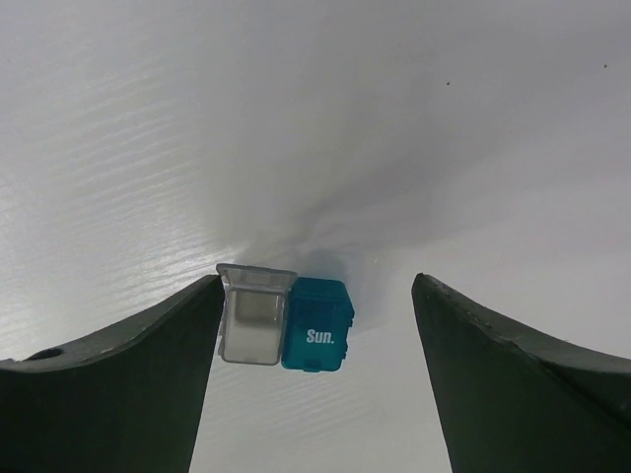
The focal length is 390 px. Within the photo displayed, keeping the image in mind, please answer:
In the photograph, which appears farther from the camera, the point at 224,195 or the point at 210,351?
the point at 224,195

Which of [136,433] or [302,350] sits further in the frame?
[302,350]

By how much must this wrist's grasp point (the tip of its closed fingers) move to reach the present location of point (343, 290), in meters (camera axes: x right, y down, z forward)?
(0.012, 0.007, 0.031)

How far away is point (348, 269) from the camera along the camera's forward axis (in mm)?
190

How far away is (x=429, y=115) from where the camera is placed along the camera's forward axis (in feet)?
0.551

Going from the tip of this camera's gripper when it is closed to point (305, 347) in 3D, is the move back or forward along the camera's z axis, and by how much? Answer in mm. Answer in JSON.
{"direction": "forward", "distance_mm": 23}

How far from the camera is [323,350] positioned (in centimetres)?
17.4

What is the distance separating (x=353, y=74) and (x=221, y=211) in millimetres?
82

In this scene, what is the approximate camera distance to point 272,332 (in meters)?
0.170

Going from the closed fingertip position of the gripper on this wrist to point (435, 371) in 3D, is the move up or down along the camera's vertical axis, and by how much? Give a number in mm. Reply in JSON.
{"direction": "down", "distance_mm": 26}

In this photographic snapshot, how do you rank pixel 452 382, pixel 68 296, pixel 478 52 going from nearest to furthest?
1. pixel 452 382
2. pixel 478 52
3. pixel 68 296

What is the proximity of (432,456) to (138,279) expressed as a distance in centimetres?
20.4

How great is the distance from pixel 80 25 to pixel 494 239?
20.2 centimetres

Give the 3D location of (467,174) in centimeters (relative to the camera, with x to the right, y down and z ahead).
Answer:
(6.9, -3.0, 17.9)

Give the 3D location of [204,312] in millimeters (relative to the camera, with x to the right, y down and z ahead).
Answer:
(-38, 24, 126)

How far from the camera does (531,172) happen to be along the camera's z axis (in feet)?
0.595

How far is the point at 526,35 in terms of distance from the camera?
0.526 feet

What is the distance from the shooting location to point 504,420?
0.077m

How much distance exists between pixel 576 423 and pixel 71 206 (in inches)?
7.46

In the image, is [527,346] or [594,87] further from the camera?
[594,87]

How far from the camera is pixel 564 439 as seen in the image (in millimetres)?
61

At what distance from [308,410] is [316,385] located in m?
0.018

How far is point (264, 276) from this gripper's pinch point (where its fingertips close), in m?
0.033

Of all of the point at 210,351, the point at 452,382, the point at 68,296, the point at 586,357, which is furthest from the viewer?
the point at 68,296

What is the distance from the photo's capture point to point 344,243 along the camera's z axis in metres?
0.185

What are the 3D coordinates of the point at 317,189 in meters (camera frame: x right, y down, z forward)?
(-0.001, -0.022, 0.175)

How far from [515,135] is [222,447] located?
0.748 feet
